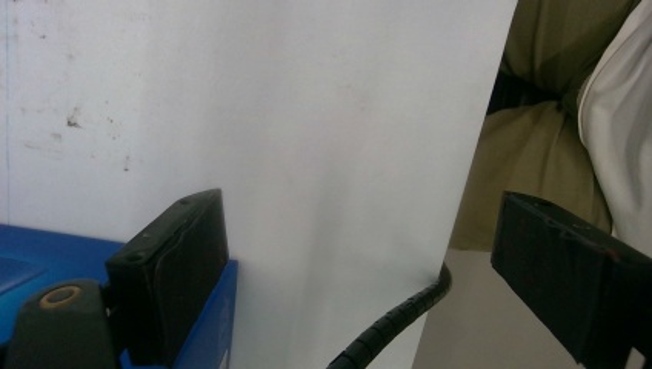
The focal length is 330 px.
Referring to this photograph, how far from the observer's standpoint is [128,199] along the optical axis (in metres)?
0.223

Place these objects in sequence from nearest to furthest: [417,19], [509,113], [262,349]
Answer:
[417,19] < [262,349] < [509,113]

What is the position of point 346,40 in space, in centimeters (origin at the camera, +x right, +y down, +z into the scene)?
(1.2, -8.8, 20.3)

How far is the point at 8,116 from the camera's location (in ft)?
0.693

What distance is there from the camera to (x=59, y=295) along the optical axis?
0.060m

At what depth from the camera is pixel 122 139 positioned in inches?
8.44

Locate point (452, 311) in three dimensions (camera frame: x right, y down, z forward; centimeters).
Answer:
(36.0, 35.9, 94.6)

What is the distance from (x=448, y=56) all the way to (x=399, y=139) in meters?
0.058

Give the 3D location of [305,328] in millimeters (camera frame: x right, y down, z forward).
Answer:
(-15, 104, 243)

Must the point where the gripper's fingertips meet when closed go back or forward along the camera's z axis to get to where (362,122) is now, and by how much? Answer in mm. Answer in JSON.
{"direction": "forward", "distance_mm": 99}

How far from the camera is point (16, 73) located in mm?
206

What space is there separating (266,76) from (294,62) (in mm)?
19

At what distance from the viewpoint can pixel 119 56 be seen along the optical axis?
204 millimetres

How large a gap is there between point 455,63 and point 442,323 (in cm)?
92.4

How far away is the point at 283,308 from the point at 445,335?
0.887 m

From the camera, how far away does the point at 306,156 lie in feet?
0.712

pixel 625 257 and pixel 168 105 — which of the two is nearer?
pixel 625 257

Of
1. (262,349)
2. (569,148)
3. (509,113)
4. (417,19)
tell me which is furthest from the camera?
(509,113)

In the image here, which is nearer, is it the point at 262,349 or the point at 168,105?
the point at 168,105

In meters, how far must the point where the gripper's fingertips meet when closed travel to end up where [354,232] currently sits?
0.117

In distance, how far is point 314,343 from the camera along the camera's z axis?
245 millimetres

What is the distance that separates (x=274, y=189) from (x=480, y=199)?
21.6 cm

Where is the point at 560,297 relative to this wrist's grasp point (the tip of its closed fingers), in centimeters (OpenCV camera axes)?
(4.3, 1.8, -4.0)

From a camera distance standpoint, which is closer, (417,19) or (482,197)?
(417,19)

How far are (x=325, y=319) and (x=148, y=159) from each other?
164 mm

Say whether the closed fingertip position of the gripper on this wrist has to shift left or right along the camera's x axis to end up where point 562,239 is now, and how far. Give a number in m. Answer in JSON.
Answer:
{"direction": "right", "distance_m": 0.042}

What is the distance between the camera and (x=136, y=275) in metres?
0.062
